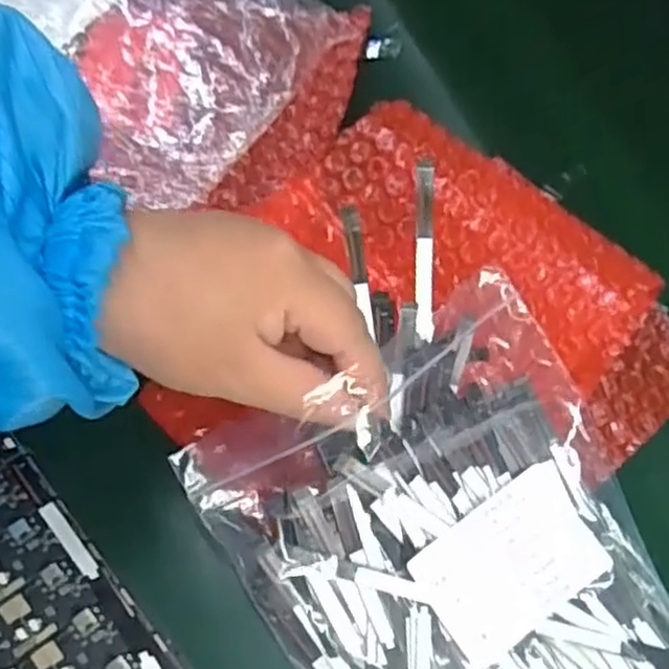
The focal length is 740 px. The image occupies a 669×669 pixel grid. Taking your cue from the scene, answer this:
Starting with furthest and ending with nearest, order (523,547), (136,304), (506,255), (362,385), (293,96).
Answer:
(293,96)
(506,255)
(523,547)
(362,385)
(136,304)

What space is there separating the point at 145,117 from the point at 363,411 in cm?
20.4

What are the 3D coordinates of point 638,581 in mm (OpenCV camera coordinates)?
(121, 98, 277)

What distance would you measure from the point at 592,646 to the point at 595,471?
72 millimetres

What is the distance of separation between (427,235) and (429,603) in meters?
0.141

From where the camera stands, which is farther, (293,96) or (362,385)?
(293,96)

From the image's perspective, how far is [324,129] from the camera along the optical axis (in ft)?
1.218

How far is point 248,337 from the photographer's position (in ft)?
0.762

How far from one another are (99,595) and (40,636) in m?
0.026

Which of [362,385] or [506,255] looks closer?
[362,385]

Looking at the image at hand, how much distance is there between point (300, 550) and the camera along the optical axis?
0.840ft

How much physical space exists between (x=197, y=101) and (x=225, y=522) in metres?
0.208

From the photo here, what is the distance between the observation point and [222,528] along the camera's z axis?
267mm

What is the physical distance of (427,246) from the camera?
0.294 m

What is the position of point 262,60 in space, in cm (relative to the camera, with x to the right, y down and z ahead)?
(-3.3, -12.6, 37.9)

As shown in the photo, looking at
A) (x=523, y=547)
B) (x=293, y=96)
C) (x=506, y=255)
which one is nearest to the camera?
(x=523, y=547)

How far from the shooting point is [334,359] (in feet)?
0.819

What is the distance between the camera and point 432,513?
273 millimetres

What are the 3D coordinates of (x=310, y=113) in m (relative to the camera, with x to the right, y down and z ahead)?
(-0.010, -0.102, 0.378)

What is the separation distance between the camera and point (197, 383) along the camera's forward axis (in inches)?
9.44

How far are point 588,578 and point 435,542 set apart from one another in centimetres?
6.4

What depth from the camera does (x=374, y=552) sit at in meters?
0.267
